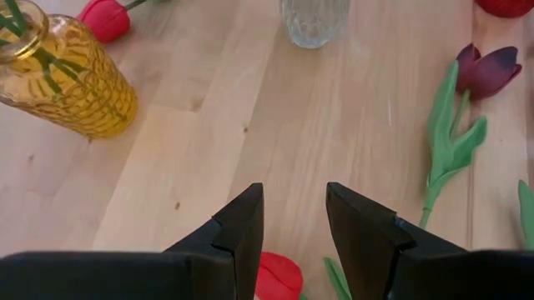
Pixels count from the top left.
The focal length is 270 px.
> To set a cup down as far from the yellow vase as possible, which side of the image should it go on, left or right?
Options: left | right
right
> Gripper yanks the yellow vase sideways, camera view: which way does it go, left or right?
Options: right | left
right
